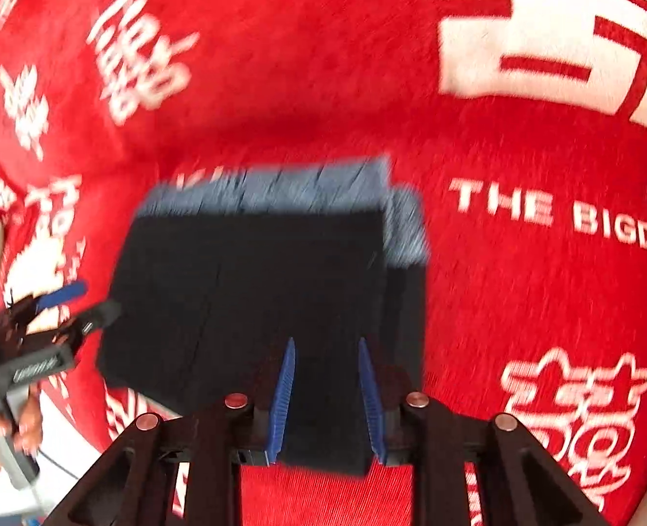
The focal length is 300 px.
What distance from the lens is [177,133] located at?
0.966ft

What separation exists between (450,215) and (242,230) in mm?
161

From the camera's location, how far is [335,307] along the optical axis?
17.1 centimetres

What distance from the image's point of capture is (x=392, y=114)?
0.227 m

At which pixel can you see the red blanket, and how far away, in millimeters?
[527,301], 188 millimeters

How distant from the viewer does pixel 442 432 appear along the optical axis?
61 mm

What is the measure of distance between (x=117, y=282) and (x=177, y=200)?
0.350ft

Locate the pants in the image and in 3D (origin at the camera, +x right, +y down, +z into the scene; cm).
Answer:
(245, 287), at (-5.2, 1.6, 19.4)

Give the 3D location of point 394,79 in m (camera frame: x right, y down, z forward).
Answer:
(0.053, -0.137, 0.189)

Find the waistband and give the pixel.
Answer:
(274, 185)

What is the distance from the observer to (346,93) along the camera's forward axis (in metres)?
0.214

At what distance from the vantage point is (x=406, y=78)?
185 millimetres

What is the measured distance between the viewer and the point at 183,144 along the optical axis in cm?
31.9

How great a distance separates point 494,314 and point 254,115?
269mm

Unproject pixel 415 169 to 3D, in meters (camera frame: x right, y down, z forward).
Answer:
(0.081, -0.082, 0.247)

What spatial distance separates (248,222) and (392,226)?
3.87 inches

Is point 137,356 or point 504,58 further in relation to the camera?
point 137,356

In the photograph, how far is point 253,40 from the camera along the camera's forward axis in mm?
172

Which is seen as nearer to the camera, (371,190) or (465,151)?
(371,190)

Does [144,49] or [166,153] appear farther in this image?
[166,153]
